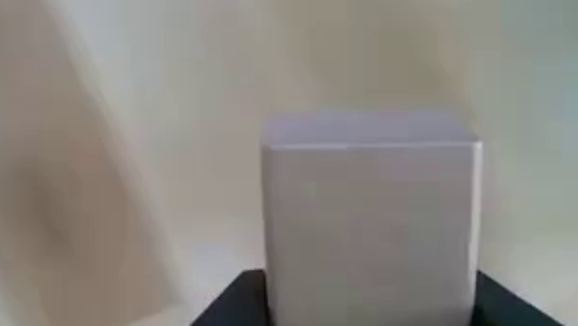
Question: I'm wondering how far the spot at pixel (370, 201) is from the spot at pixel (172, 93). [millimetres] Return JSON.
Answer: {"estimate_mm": 95}

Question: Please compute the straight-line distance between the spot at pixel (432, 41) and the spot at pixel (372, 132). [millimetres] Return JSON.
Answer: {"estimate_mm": 93}

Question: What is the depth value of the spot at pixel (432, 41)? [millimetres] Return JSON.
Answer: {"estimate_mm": 170}

